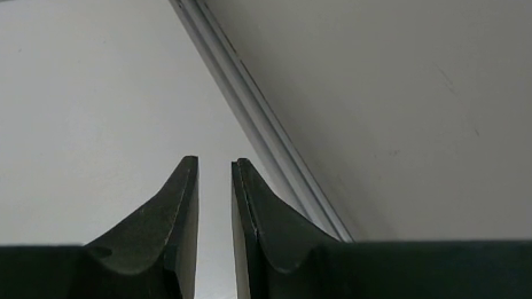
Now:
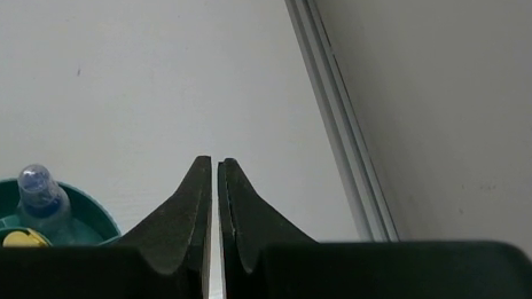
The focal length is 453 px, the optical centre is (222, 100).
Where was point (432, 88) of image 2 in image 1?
[328, 72]
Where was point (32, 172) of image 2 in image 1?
out of view
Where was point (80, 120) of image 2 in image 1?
[2, 190]
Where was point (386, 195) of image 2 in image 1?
[318, 179]
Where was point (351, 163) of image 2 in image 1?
[278, 158]
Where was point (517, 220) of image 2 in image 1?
[424, 173]
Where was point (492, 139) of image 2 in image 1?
[386, 106]
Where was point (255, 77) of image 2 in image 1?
[168, 101]
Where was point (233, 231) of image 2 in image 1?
on the gripper
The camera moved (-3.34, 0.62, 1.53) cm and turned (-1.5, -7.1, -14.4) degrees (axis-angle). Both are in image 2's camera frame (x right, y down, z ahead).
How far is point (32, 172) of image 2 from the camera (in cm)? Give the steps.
Match in image 1: out of view, so can't triangulate
Depth ≈ 26.1 cm
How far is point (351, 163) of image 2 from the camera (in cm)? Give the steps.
Match in image 1: (278, 158)
Lens distortion: small
With the camera's turn undone = (278, 158) rotated by (1.5, 7.1, 14.4) degrees = (320, 167)
Disparity in x = 320 - 351 = -31 px
Pixels from centre = 320 - 222 = 98 px
Depth = (focal length × move right - pixels from centre × move ahead) / disparity = (453 × (-3.34) - 98 × 1.53) / (-31) = (-1513.02 - 149.94) / (-31) = -1662.96 / (-31) = 53.6 cm
